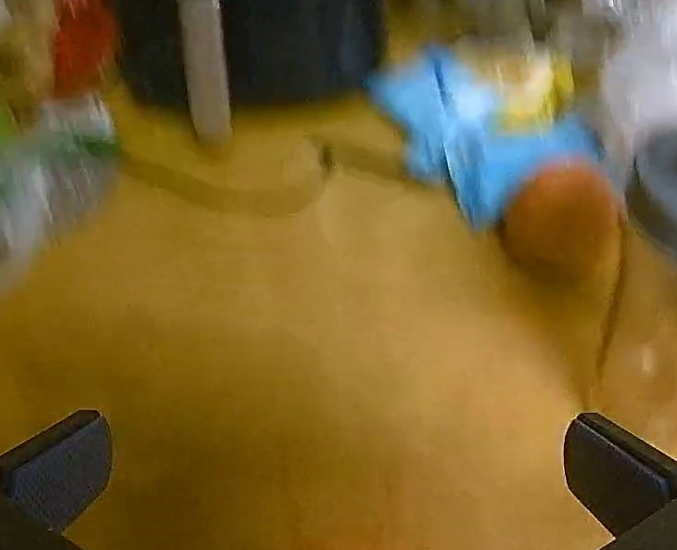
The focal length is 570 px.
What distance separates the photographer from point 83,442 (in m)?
0.115

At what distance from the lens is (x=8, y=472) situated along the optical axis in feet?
0.289

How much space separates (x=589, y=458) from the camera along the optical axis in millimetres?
115

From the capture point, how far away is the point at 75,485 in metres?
0.110

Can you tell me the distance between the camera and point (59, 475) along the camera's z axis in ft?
0.342

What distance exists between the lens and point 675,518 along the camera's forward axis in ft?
0.233
